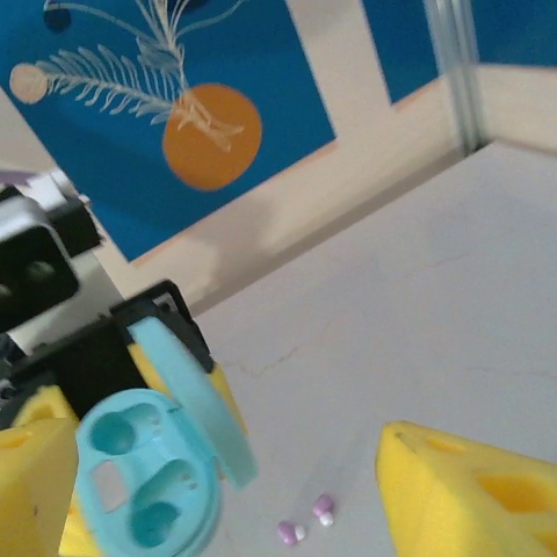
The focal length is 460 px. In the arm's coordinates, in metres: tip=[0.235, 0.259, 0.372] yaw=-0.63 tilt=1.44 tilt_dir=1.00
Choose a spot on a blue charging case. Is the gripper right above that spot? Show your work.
Blue charging case: pixel (154, 451)
Spot straight below the gripper: below the image
Gap right in the image ≈ -0.038 m
Gap up in the image ≈ 0.027 m
Image right, in the arm's axes = (cos(yaw), sin(yaw)) = (cos(-0.63), sin(-0.63)) = (0.808, -0.589)
Image up, in the arm's axes = (-sin(yaw), cos(yaw)) = (0.589, 0.808)
Move = gap right · image right + gap up · image up = -0.038 · (0.808, -0.589) + 0.027 · (0.589, 0.808) = (-0.015, 0.044) m
Target = tip + move = (0.235, 0.259) + (-0.015, 0.044) = (0.220, 0.303) m
Distance to move = √((-0.015)² + 0.044²) = 0.046 m
Lined up (within 0.02 m)? 0.046 ≥ 0.02, so no
